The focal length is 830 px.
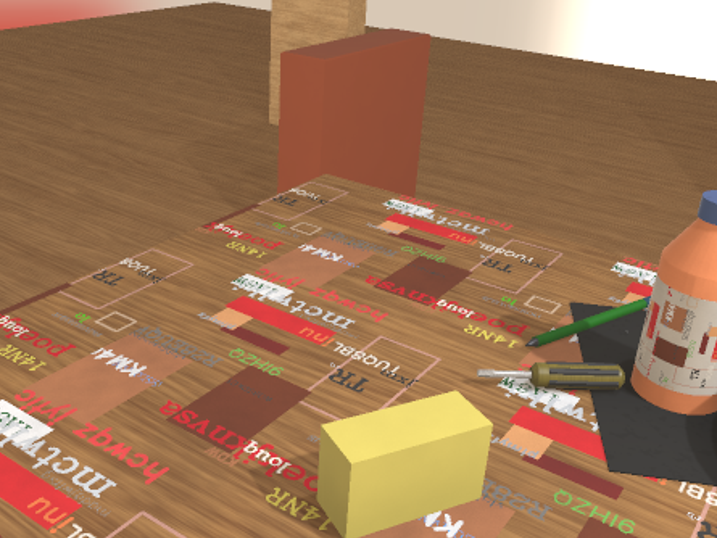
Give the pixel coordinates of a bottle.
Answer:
(700, 308)

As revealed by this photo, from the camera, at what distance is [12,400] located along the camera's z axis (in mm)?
507

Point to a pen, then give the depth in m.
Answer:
(588, 322), 0.637 m

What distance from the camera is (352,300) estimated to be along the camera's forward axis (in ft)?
2.16

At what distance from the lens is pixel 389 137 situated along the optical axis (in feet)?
7.63

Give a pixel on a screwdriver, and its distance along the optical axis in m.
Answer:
(566, 376), 0.552 m

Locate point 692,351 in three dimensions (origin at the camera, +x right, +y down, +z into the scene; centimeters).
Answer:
(20.7, 5.2, 52.7)

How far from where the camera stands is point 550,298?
0.69 meters

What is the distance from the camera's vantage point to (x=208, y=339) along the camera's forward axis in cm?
59.0

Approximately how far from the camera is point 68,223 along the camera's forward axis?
2.35 meters

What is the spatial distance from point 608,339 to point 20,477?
420mm

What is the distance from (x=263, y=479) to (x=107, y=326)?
20.5 cm

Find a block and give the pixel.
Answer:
[402,463]

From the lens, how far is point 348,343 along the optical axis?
59.8 centimetres

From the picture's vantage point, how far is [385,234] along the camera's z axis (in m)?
0.79

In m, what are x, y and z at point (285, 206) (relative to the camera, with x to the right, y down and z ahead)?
(-0.074, -0.063, 0.833)
